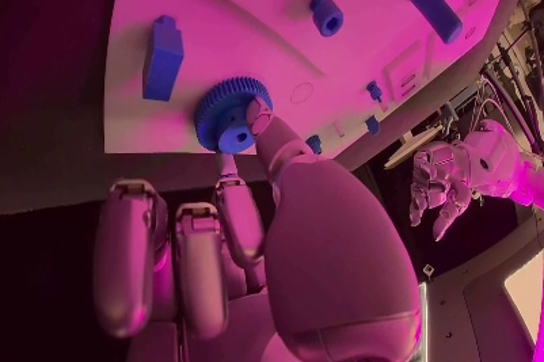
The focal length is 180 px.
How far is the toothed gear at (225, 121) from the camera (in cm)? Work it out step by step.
Actual size ≈ 5.0 cm
Opposite edges: (211, 150), (249, 78)
Size in the image = √((249 - 211)² + (150 - 78)²) = 81 px
Depth = focal length × actual size / size in the image = 180 × 5.0 / 81 = 11.1 cm
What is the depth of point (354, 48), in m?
0.108
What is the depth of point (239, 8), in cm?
7.1
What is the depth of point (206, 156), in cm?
17.7
